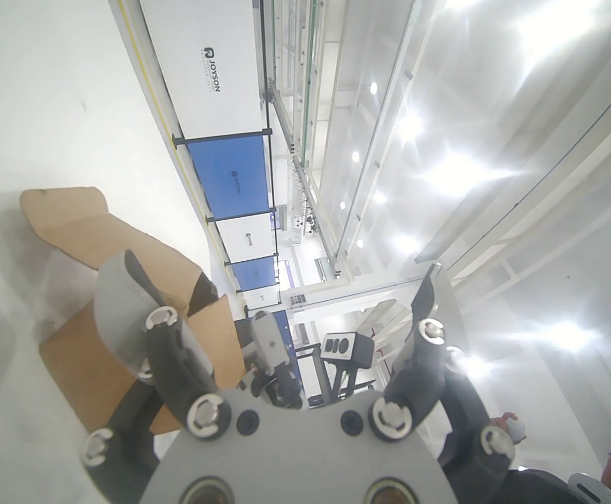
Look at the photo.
Weighing pixel (497, 103) against pixel (391, 243) for camera distance, the nearer is pixel (497, 103).
As the crow flies, pixel (391, 243) to pixel (570, 198) is 11 ft.
The range from the camera to pixel (489, 151) is 13 ft.
Relative to the camera, pixel (489, 347) sits at a depth of 17 ft.
